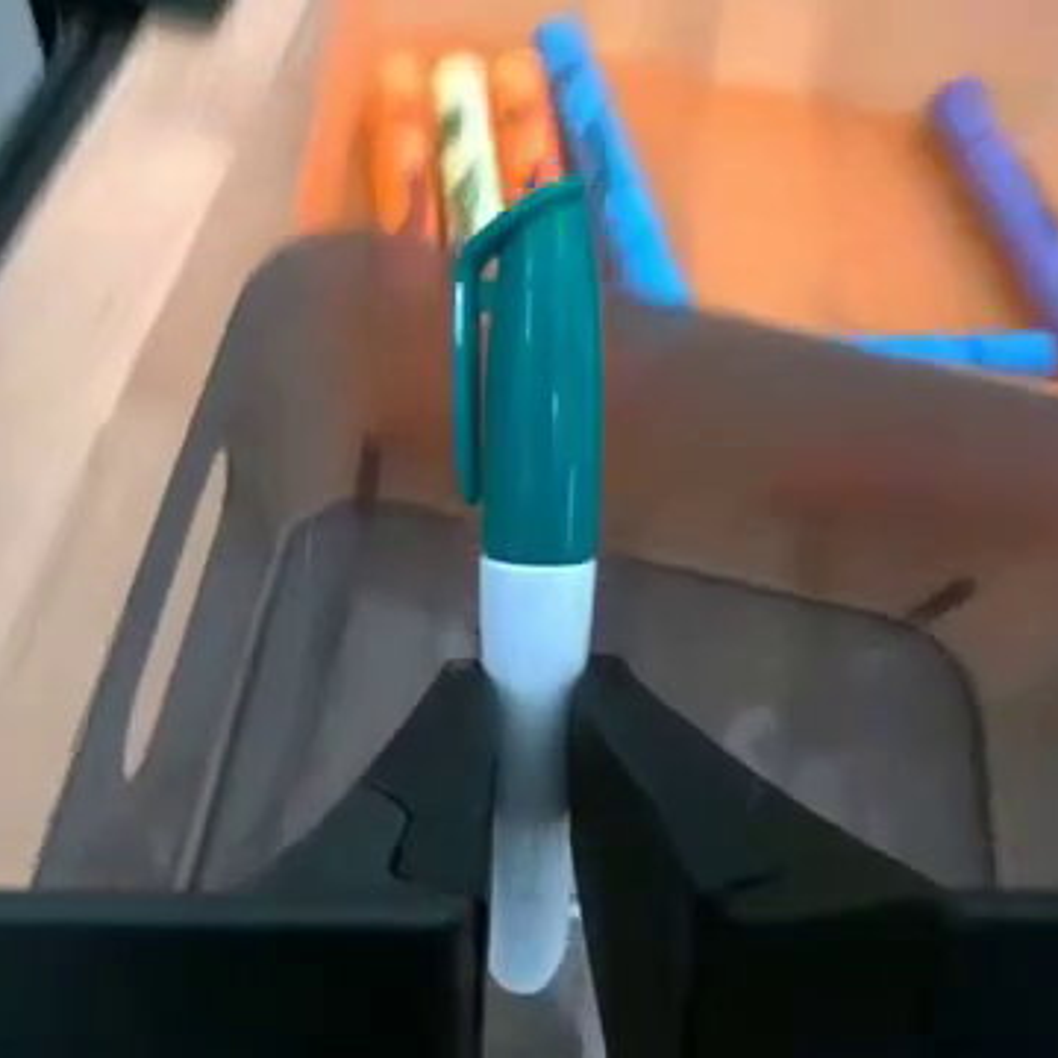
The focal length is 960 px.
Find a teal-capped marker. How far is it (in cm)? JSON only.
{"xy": [524, 401], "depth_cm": 9.1}
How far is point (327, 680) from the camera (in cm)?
20.6
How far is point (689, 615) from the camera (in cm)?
22.3
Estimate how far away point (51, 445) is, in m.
0.222
